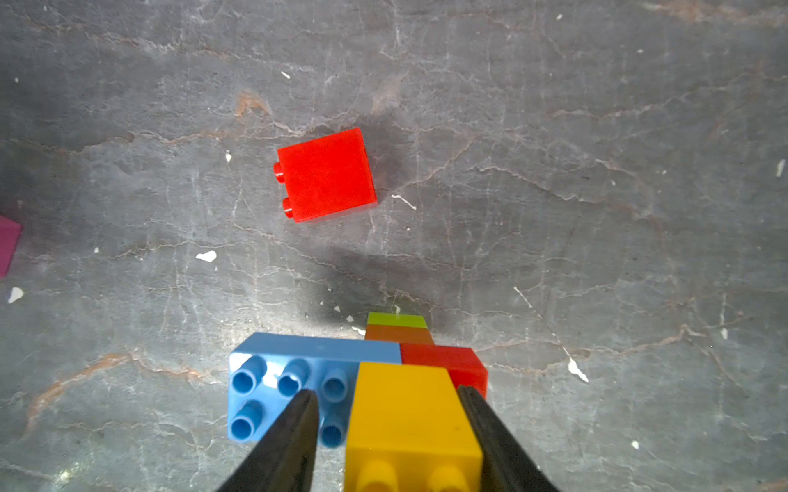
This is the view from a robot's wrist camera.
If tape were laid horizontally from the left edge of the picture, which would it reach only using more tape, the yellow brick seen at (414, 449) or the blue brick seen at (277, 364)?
The yellow brick.
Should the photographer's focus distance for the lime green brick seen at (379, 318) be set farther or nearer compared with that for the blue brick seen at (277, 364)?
Farther.
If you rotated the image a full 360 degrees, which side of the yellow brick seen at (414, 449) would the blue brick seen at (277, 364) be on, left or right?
Left.
